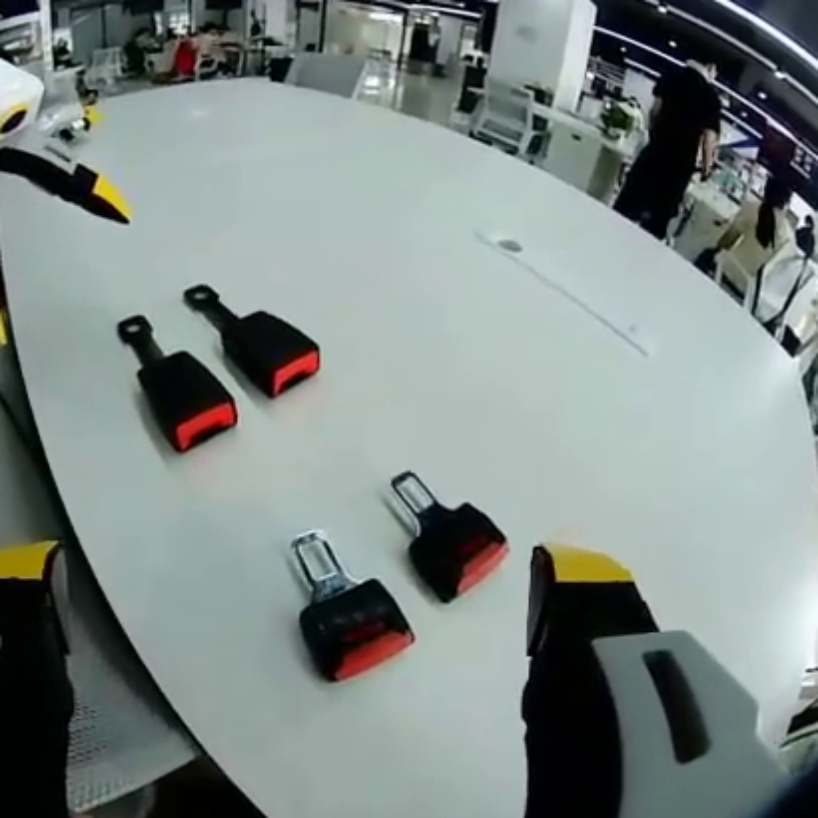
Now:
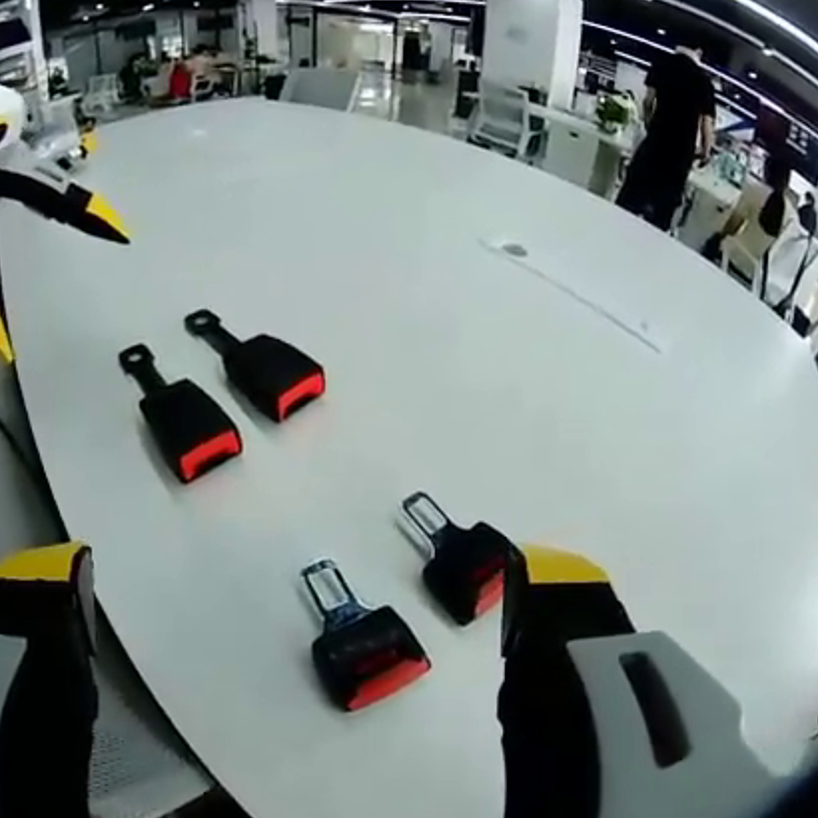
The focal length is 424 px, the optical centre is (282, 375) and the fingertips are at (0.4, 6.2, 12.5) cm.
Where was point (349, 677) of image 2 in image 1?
[334, 647]
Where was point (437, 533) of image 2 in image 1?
[424, 512]
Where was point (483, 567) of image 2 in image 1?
[467, 546]
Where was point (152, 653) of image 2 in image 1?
[142, 619]
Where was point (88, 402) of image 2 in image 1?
[86, 370]
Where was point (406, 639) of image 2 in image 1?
[392, 613]
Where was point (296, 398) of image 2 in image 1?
[291, 374]
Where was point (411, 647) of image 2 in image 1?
[397, 621]
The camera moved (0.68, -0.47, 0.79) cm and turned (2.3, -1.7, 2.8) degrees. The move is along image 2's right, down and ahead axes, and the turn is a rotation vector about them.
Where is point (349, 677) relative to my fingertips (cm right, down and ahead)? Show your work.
In image 1: (334, 647)
Lens distortion: too large to triangulate
Depth ≈ 16.7 cm
Right of the camera ≈ 3.3 cm
Down from the camera ≈ 14.8 cm
Offset = (right, down, depth) - fingertips = (3.3, 14.8, 16.7) - (0.4, 6.2, 12.5) = (2.9, 8.6, 4.2) cm
Would closing now pinch that exact spot? no
